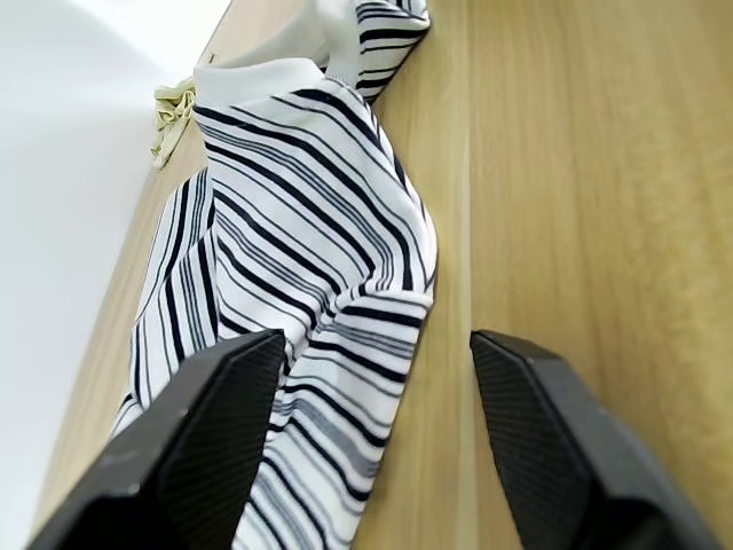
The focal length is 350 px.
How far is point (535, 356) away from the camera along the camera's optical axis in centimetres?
7.2

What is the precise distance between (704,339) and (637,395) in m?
0.02

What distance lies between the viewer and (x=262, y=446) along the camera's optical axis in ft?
0.28

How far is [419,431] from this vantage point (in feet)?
0.39

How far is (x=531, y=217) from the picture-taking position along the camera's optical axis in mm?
113

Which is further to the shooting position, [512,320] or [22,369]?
[22,369]

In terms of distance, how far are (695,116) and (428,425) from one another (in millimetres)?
117

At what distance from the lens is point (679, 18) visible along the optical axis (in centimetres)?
10.1

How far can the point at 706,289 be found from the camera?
0.08 m

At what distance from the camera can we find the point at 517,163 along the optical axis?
12.1 centimetres

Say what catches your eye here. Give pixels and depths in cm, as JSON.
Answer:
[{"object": "fabric", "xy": [333, 298], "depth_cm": 15.3}]

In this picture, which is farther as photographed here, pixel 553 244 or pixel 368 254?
pixel 368 254

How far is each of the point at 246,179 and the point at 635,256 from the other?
0.18 meters

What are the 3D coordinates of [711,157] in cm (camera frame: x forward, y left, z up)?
(8.8, -8.8, 3.6)

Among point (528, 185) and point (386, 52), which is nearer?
point (528, 185)

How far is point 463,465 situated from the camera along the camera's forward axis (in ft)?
0.34

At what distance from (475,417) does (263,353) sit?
0.07 m

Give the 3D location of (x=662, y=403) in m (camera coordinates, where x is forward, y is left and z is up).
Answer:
(0.080, -0.068, -0.025)
